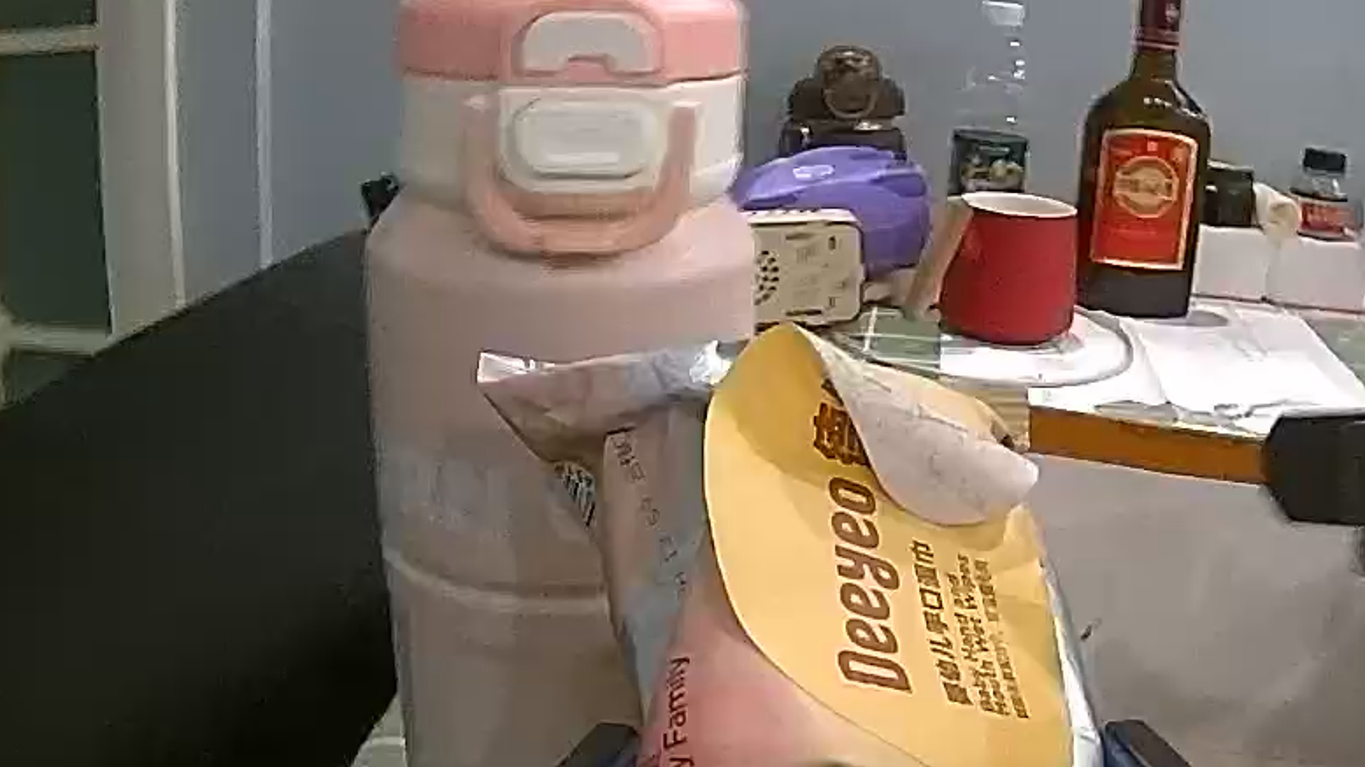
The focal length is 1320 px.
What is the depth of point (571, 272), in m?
0.221
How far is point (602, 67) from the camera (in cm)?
20.6
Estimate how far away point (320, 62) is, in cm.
109.4
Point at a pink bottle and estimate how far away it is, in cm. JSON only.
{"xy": [571, 102], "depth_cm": 20.5}
